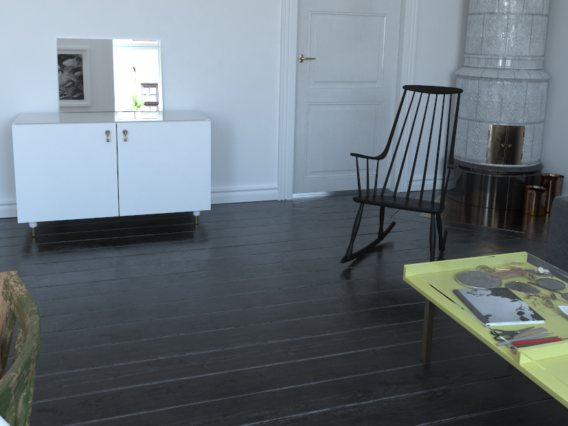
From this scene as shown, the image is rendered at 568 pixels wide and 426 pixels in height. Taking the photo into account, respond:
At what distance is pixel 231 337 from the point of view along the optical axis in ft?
8.91

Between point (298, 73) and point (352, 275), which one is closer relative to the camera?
point (352, 275)

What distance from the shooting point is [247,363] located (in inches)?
98.9

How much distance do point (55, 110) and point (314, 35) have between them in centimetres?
201

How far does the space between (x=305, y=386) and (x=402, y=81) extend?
3.20 meters

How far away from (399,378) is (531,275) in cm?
916

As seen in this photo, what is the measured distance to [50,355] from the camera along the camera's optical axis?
2.55 m

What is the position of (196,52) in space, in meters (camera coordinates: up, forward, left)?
(1.18, 4.36, 0.64)

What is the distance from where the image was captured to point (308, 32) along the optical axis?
4.62 metres

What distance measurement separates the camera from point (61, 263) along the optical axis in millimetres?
3496

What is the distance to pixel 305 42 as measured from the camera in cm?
464

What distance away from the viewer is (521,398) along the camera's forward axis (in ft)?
7.62

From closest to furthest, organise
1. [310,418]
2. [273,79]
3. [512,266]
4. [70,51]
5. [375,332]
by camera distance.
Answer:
[310,418]
[375,332]
[70,51]
[273,79]
[512,266]

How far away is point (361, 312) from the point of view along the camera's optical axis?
9.74 feet

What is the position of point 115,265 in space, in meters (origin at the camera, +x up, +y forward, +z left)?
(-0.29, 3.48, 0.95)

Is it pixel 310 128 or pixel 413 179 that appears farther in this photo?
pixel 413 179

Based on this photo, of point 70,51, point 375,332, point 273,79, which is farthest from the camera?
point 273,79

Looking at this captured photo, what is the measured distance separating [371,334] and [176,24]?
2674 mm

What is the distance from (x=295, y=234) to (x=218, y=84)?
4.30 ft

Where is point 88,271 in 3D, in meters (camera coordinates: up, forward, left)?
(-0.31, 3.39, 1.07)

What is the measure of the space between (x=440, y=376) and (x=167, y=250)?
189 centimetres

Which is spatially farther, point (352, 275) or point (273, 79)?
point (273, 79)

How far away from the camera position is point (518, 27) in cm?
442
